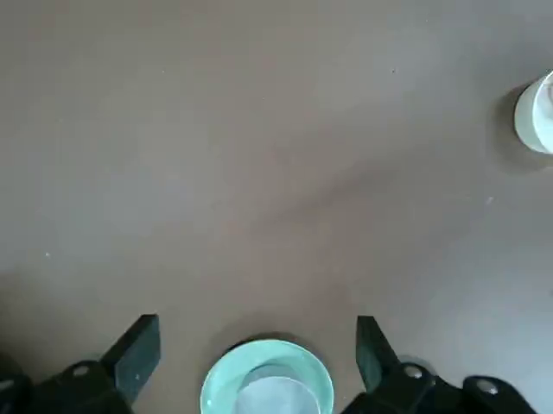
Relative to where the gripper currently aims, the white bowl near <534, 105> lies 317 millimetres to the right and 148 millimetres up.
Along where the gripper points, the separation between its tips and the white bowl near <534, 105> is 277 millimetres.
